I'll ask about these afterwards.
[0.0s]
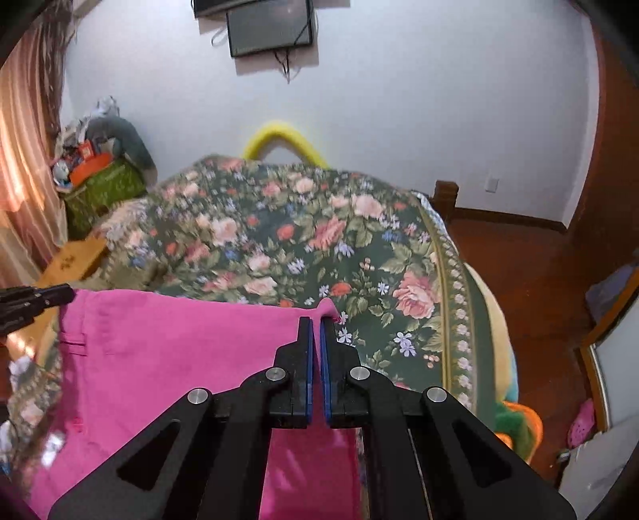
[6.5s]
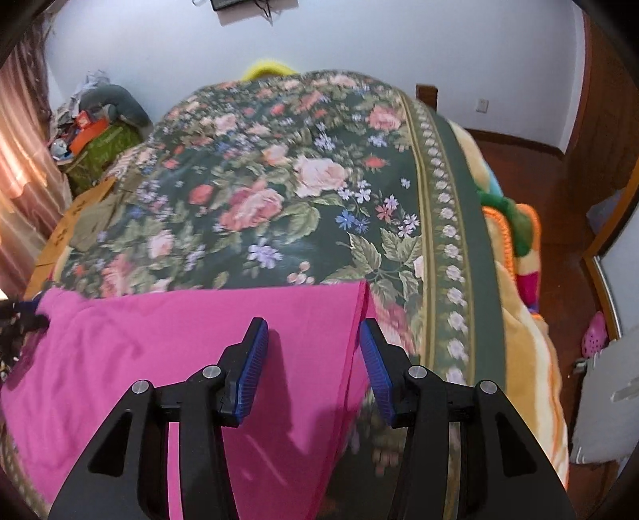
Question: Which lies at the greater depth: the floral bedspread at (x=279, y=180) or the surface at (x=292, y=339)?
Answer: Between the surface at (x=292, y=339) and the floral bedspread at (x=279, y=180), the one that lies farther from the camera is the floral bedspread at (x=279, y=180).

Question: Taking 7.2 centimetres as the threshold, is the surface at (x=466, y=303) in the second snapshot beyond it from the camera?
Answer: Yep.

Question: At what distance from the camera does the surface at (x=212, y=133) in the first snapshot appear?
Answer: The distance from the camera to the surface at (x=212, y=133) in the first snapshot comes out to 119.3 centimetres.

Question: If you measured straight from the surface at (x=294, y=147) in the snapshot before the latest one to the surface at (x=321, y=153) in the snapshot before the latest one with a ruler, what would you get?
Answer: The segment joining the surface at (x=294, y=147) in the snapshot before the latest one and the surface at (x=321, y=153) in the snapshot before the latest one has a length of 14.6 centimetres.

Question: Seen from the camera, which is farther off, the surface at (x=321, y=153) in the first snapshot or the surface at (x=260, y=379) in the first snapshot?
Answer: Checking the surface at (x=321, y=153) in the first snapshot against the surface at (x=260, y=379) in the first snapshot, the farther from the camera turns out to be the surface at (x=321, y=153) in the first snapshot.

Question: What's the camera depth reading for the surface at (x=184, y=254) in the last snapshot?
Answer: Along the camera's viewing axis, the surface at (x=184, y=254) in the last snapshot is 21.4 centimetres out.

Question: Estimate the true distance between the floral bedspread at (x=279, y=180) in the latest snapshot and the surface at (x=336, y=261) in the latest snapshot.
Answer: The distance from the floral bedspread at (x=279, y=180) in the latest snapshot to the surface at (x=336, y=261) in the latest snapshot is 10.3 centimetres.

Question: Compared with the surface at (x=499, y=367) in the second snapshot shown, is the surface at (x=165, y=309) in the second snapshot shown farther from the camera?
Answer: Yep.

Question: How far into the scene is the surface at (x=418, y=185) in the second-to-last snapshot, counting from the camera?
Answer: The surface at (x=418, y=185) in the second-to-last snapshot sits 127.6 centimetres from the camera.

